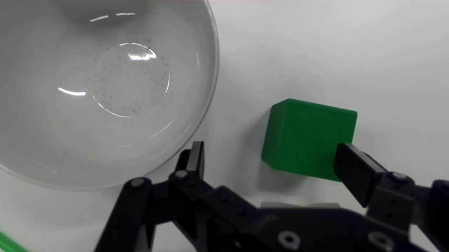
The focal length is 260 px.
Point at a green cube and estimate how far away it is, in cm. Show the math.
Location: (310, 126)
Edges: (301, 174), (315, 103)
Size in pixels = sqrt((315 - 301)^2 + (174 - 103)^2) = 72 px
Physical size ≈ 4.9 cm
Distance from the camera = focal length * physical size / size in pixels = 260 * 4.9 / 72 = 17.7 cm
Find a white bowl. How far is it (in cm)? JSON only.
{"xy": [109, 60], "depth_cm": 21.4}
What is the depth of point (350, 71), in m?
0.23
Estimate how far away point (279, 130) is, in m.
0.18
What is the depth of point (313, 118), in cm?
17.4
